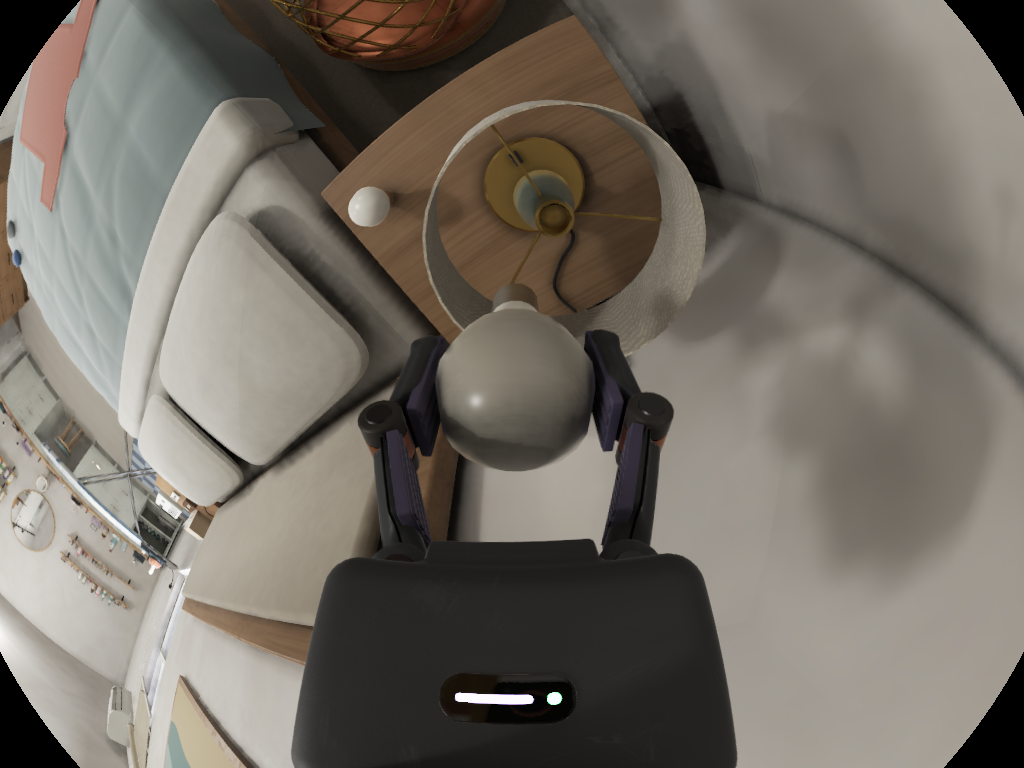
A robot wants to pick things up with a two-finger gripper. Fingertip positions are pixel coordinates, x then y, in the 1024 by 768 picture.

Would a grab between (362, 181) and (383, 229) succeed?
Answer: Yes

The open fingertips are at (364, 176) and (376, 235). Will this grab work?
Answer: Yes

